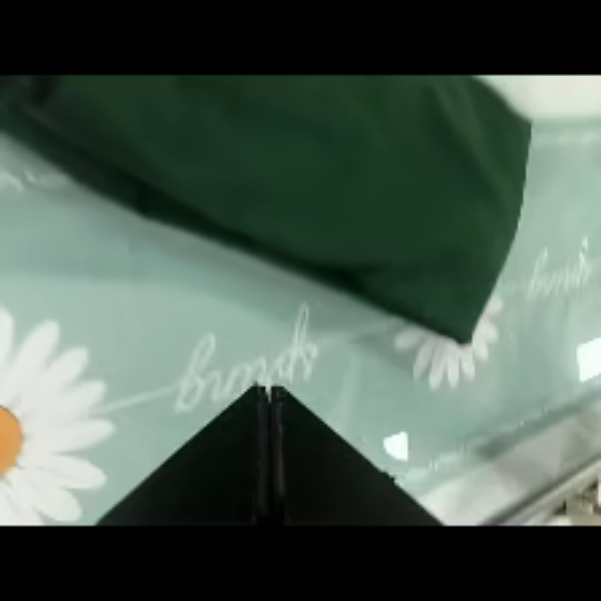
the spot at pixel (151,229) observed depth (centimeters) ... 32
the spot at pixel (116,462) distance from viewpoint (centimeters) ... 31
straight-line distance the spot at pixel (586,140) to the spot at pixel (151,229) (centimeters) ... 40
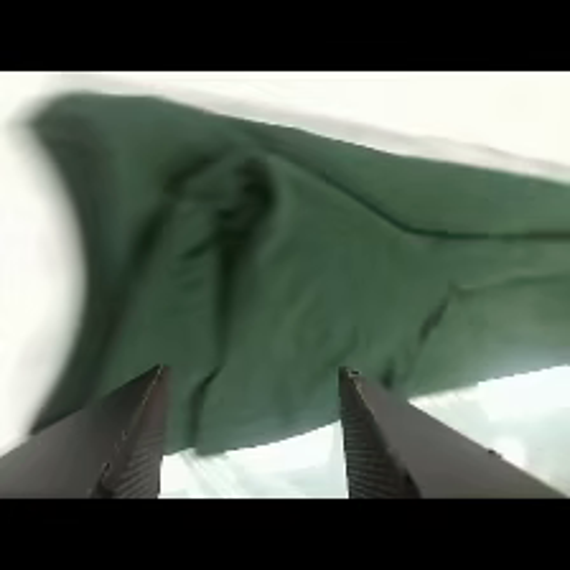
the spot at pixel (477,388) observed depth (centimeters) ... 51
the spot at pixel (212,482) distance from viewpoint (centimeters) ... 37
straight-line distance the spot at pixel (431,128) to the spot at pixel (97,220) (centimeters) ... 22
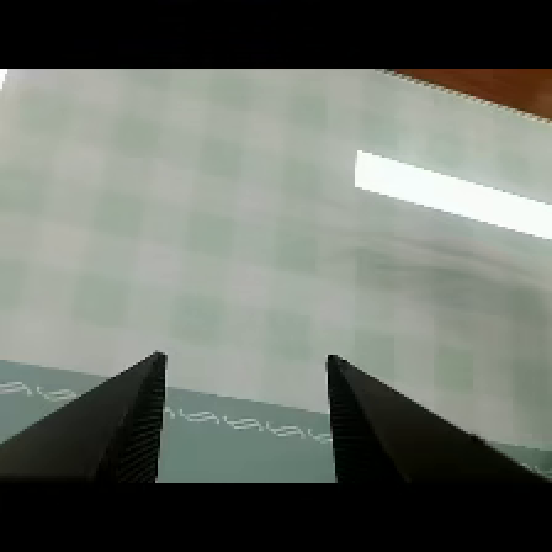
the spot at pixel (304,134) observed depth (centimeters) ... 57
the spot at pixel (471,277) distance from viewpoint (centimeters) ... 56
straight-line distance the spot at pixel (471,166) to the spot at pixel (186,200) (centimeters) ... 31
